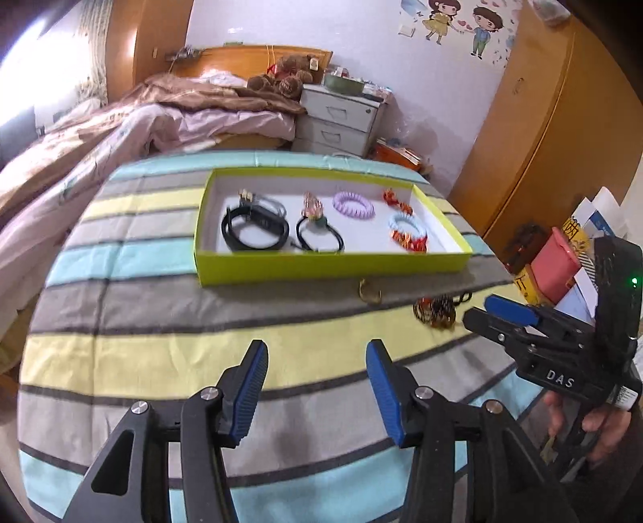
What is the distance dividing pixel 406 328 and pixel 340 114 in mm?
1177

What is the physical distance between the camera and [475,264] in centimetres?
28.5

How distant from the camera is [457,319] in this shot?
8.46 inches

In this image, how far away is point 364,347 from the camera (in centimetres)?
17.7

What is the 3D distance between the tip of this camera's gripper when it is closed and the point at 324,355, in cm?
4.0

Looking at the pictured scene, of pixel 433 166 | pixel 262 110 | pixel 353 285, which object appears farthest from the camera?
pixel 433 166

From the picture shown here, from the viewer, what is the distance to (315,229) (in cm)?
25.2

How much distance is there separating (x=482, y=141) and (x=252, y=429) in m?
1.622

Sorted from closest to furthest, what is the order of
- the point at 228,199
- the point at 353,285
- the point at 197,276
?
the point at 197,276, the point at 353,285, the point at 228,199

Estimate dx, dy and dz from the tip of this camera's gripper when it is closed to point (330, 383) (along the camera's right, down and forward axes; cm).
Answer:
(0.8, 3.2, 2.3)

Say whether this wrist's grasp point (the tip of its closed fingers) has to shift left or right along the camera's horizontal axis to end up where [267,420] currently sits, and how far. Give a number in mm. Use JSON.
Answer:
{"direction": "left", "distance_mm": 30}

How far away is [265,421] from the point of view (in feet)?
0.418

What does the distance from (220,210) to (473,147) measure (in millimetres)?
1660

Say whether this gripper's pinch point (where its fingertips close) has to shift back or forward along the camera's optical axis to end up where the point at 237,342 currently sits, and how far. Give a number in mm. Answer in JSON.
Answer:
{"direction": "forward", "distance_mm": 26}

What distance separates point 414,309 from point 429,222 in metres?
0.160

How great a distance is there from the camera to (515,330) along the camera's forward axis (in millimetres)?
128

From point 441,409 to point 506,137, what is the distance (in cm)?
125.4

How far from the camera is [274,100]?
98.2cm

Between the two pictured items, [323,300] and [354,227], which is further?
[354,227]

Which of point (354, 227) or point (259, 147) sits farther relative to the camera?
point (259, 147)

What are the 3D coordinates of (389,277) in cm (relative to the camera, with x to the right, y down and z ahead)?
(6.8, -0.4, 23.1)

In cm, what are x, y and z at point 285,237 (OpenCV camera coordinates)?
(-3.0, -3.8, 21.4)

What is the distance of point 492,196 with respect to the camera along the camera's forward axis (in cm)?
80.4

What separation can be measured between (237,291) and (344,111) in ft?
3.849

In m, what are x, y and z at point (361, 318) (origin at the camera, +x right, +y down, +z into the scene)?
(0.034, 0.029, 0.194)

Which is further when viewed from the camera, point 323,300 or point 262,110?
point 262,110

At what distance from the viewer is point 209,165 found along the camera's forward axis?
12.19 inches
